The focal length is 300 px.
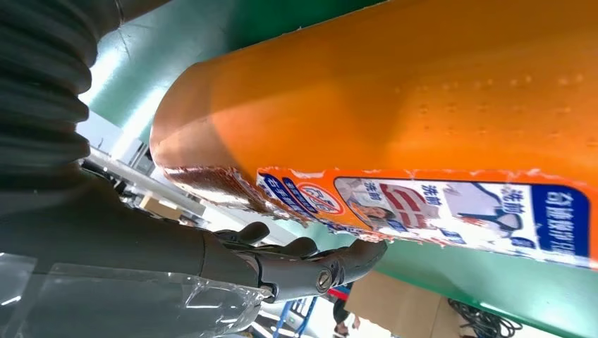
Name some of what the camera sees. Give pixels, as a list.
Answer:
- bottle (394, 91)

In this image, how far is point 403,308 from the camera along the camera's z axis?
0.59 m

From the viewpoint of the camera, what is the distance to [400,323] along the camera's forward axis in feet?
1.92

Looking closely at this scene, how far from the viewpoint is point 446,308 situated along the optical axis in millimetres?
555
